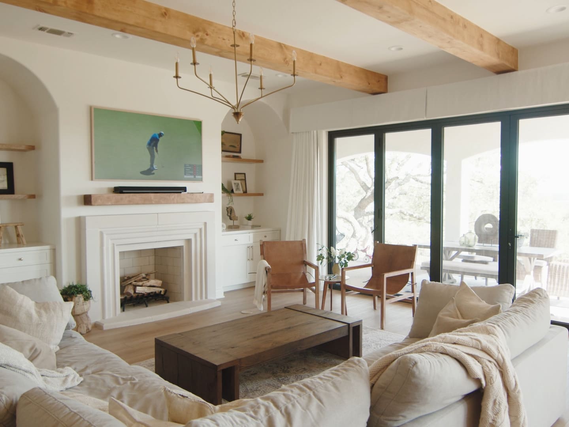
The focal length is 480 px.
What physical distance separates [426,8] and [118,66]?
324 centimetres

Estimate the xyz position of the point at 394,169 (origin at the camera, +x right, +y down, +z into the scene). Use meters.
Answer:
(1.36, -0.55, 5.86)

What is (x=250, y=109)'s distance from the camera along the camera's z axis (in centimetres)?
678

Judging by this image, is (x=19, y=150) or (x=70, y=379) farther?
(x=19, y=150)

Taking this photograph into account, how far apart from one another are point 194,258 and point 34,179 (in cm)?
190

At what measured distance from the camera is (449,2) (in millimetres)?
3401

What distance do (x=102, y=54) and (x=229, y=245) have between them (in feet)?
8.86

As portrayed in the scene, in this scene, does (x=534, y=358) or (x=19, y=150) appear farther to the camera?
(x=19, y=150)

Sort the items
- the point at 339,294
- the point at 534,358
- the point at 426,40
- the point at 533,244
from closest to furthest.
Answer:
the point at 534,358 → the point at 426,40 → the point at 533,244 → the point at 339,294

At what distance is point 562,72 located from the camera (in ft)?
13.8

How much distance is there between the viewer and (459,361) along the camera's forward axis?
5.80ft

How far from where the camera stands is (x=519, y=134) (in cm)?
474

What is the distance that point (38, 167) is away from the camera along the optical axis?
5.04m

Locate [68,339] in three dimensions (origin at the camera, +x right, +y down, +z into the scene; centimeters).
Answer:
(-139, 81, 314)

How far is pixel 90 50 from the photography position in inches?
185

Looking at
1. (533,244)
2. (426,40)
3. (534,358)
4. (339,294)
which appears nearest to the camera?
(534,358)

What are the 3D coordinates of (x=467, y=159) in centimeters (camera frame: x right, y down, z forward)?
(199, -58, 516)

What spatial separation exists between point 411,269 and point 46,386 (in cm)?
350

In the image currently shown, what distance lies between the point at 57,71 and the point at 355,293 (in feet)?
14.0

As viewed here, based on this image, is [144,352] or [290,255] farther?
[290,255]

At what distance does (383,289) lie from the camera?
14.6 ft

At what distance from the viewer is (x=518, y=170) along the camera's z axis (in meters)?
4.75

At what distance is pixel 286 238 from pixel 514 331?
15.4 feet
